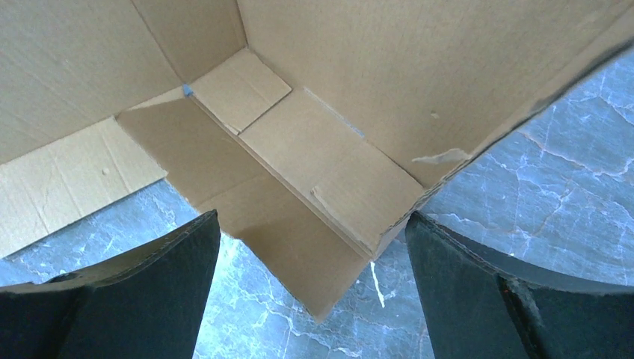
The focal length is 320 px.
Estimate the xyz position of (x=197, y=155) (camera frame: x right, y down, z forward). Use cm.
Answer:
(-8.2, -1.7, 22.6)

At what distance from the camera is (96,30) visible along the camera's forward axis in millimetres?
175

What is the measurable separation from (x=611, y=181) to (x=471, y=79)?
0.160 meters

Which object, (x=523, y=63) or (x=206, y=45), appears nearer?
(x=523, y=63)

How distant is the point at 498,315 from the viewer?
2.91 inches

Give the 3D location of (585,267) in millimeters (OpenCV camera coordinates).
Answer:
(166, 53, 197)

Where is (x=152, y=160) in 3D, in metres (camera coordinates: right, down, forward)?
(-0.117, -0.015, 0.231)

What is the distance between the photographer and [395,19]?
136 millimetres

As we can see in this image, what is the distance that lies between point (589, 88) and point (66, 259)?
38.5 centimetres

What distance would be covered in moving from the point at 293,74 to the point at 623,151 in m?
0.230

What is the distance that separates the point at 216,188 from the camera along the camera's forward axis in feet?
0.708

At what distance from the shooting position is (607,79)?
231 mm

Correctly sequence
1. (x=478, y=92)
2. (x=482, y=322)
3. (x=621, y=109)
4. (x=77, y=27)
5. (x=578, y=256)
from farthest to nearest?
(x=621, y=109), (x=578, y=256), (x=77, y=27), (x=478, y=92), (x=482, y=322)

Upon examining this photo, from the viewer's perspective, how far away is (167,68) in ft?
0.726

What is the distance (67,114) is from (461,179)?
0.269 metres

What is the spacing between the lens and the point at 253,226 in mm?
206

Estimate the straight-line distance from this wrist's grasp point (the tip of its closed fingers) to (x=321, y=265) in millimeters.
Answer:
60

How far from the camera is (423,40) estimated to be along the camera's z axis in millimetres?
133

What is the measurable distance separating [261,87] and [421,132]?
4.90 inches

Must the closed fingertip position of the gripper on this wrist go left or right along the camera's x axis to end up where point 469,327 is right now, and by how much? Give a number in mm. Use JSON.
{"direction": "right", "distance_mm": 44}

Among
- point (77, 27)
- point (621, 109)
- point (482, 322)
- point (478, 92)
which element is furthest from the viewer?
point (621, 109)

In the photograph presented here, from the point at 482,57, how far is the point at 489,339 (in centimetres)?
9.6

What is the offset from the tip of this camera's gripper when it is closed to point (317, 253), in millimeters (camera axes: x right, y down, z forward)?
(3, 29, 51)

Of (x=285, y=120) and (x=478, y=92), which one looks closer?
(x=478, y=92)

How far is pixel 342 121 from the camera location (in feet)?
0.742

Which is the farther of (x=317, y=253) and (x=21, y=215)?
(x=21, y=215)

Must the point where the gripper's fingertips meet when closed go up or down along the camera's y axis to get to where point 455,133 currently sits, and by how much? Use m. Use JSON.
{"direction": "up", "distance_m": 0.040}
